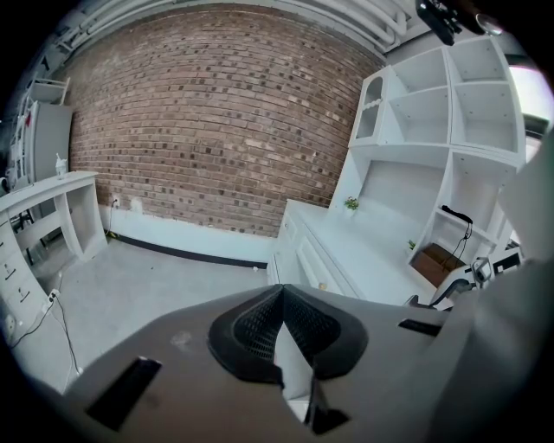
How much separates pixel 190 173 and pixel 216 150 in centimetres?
26.4

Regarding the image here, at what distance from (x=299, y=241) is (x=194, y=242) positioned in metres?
0.96

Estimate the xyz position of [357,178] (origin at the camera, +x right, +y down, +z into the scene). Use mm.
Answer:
(624, -343, 931)

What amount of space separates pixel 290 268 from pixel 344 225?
385mm

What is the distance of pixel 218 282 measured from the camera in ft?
3.16

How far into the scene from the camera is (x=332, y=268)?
0.34m

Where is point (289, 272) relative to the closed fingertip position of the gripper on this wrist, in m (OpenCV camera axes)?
(0.044, 0.223, 0.562)

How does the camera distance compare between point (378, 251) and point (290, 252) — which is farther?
point (290, 252)

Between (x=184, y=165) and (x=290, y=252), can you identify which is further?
(x=184, y=165)

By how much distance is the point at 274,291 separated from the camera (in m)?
0.10

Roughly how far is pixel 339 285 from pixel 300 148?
94.2cm

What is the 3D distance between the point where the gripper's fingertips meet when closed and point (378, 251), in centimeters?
52.9

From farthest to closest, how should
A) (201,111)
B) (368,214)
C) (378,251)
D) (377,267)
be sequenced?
(368,214)
(201,111)
(378,251)
(377,267)

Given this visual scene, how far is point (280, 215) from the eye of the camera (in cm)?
111.0

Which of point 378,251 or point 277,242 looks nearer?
point 378,251

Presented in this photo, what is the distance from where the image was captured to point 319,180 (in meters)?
1.04

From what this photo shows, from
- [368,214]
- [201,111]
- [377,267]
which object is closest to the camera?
[377,267]

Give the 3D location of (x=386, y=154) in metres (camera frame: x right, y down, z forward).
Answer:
(0.671, -0.423, 0.636)

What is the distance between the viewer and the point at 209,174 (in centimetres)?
87.8

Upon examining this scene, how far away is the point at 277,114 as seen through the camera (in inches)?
30.78

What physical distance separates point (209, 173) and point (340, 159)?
41.66 inches

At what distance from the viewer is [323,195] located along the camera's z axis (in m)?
1.10

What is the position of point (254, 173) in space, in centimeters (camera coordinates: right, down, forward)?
(-19.2, -35.9, 93.5)

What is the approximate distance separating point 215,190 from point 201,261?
0.68m

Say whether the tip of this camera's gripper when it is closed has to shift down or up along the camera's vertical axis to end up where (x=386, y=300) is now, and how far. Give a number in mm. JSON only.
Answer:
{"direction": "down", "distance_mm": 117}

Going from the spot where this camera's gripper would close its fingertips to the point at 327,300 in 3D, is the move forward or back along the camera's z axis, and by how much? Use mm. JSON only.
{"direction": "back", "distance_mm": 36}

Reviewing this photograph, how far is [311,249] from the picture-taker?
19.29 inches
